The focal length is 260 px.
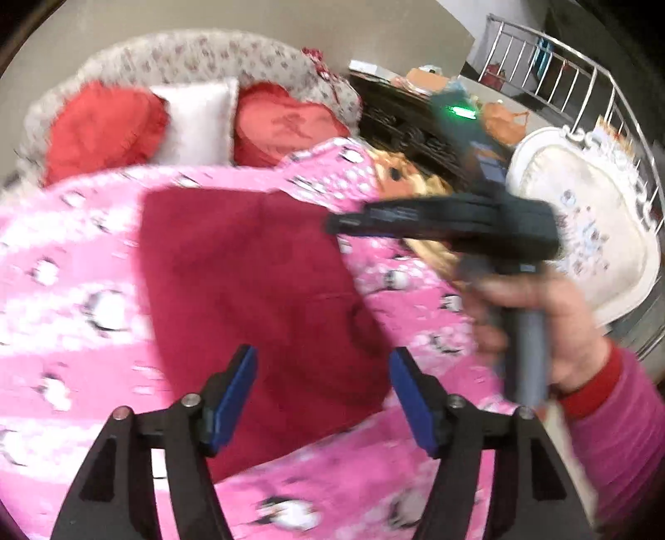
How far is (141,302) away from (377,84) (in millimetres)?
1259

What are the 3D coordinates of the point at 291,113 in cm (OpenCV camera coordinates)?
(-9.4, -54.7, 67.9)

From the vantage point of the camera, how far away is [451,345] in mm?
297

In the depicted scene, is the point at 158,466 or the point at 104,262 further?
the point at 104,262

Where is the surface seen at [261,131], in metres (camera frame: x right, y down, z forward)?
(-0.180, -0.455, 0.650)

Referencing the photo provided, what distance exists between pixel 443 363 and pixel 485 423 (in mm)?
232

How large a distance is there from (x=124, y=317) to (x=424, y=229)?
0.256 meters

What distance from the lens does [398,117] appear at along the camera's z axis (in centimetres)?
91.1

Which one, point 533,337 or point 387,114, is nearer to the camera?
point 533,337

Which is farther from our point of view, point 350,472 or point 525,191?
point 525,191

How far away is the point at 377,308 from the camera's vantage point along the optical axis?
319 mm

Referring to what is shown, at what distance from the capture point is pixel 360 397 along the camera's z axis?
21.2cm

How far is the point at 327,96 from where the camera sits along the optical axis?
780 mm

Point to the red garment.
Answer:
[257,299]

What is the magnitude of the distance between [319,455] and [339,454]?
1.9cm

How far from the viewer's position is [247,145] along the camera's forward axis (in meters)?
0.663

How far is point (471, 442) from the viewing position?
0.054 meters

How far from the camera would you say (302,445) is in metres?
0.174
